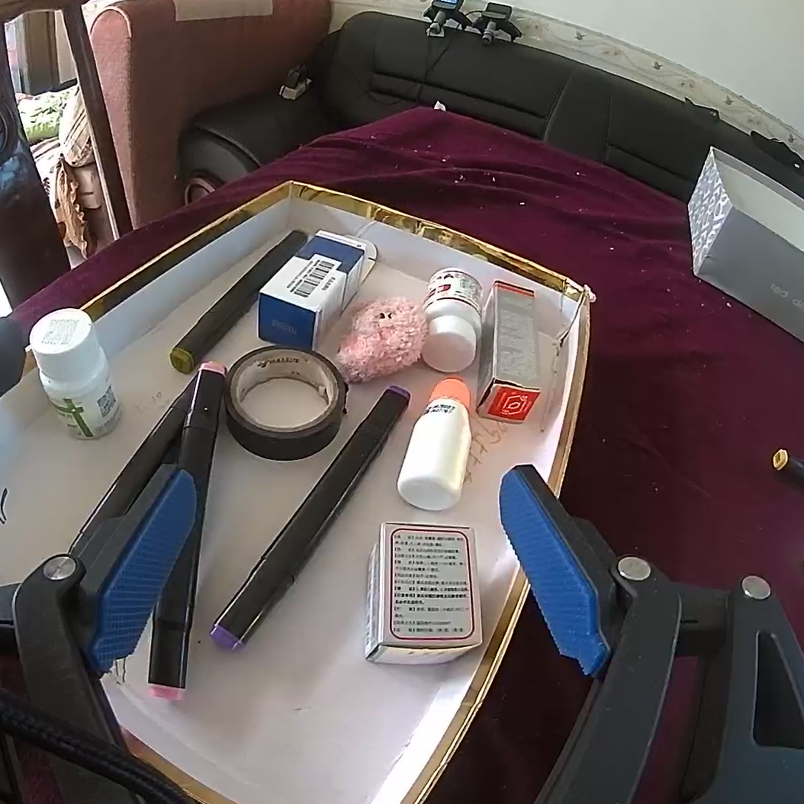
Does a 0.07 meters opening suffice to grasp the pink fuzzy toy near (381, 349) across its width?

Yes

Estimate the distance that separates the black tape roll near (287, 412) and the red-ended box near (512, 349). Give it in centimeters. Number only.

12

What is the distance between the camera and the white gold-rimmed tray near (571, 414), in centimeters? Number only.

19

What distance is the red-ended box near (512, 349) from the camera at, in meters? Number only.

0.24

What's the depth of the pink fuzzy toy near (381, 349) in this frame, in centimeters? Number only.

23

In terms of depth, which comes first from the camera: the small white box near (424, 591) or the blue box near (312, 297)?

small white box

